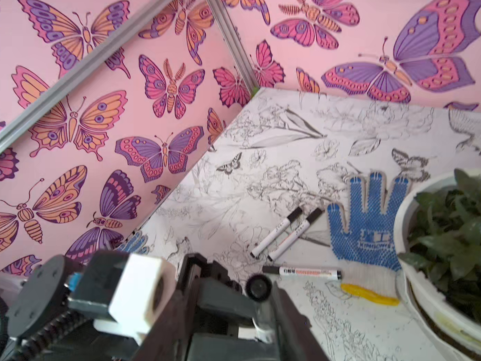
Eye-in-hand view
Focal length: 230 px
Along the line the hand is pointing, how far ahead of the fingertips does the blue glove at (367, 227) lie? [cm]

25.6 cm

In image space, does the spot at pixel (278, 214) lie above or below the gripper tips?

above

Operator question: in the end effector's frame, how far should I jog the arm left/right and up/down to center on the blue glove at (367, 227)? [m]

right: 0.249 m, then down: 0.177 m

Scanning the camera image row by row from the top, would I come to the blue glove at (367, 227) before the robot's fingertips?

yes

